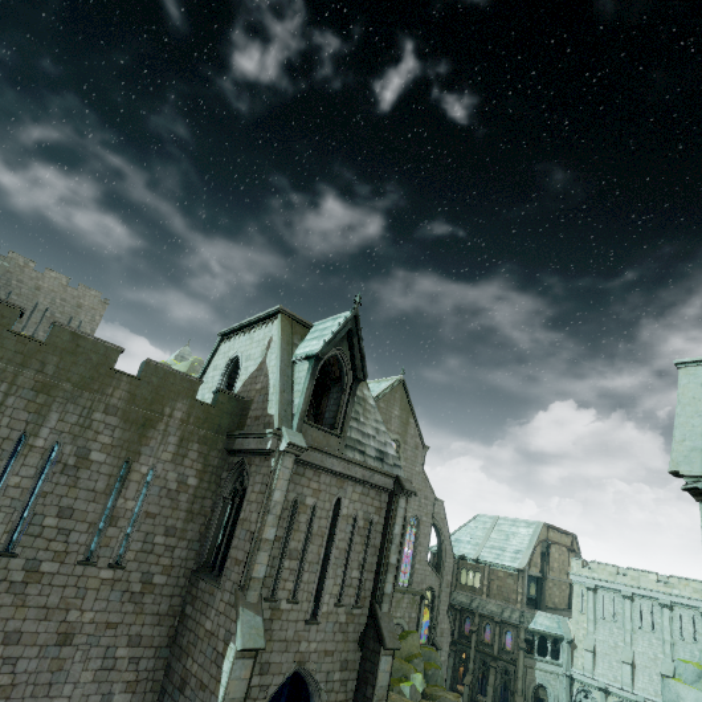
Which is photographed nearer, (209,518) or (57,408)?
(57,408)

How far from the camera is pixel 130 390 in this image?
52.5 feet

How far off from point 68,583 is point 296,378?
34.1 feet

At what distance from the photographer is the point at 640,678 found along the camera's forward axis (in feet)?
123

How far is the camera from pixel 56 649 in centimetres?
1295

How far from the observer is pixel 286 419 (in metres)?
16.5

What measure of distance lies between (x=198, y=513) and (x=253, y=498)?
3229 millimetres

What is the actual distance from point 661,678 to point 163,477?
47797 mm

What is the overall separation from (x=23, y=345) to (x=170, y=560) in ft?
30.2

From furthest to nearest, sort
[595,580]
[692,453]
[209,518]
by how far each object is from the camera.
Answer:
[595,580] > [209,518] > [692,453]

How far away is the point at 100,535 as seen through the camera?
1454 centimetres

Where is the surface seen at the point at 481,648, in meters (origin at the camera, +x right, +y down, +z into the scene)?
(14.44, 33.05, 45.06)

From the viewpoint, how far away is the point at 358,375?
18.7 metres

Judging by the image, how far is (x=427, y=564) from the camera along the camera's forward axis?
42.9 m

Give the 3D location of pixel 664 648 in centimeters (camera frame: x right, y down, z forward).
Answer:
(2901, 2763, 3742)

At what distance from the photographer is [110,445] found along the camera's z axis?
15.2 m

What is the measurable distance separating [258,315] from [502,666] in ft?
151

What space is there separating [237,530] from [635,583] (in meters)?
45.0

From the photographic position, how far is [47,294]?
45177mm

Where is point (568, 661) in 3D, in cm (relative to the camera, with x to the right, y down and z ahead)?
(2232, 3194, 4149)

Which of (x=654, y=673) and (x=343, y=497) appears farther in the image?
(x=654, y=673)

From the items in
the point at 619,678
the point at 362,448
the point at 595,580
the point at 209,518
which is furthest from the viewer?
the point at 595,580

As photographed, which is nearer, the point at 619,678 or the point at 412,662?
the point at 412,662
